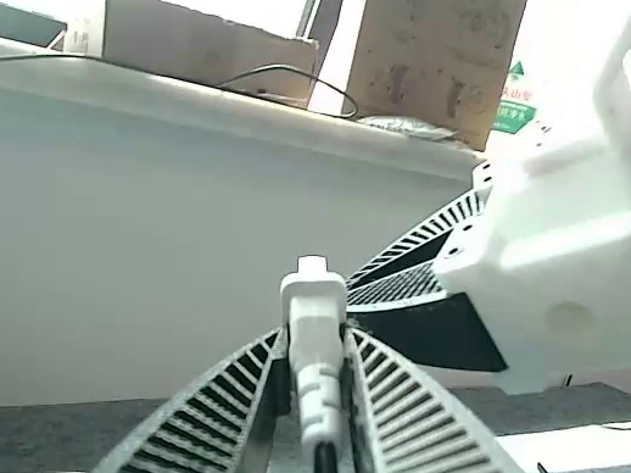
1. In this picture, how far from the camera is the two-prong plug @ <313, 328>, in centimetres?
Close to 12.4 centimetres.
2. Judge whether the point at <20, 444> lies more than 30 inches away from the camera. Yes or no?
No.
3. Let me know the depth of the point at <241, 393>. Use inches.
Maybe 4.2 inches.
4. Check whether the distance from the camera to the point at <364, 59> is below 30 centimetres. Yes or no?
No.
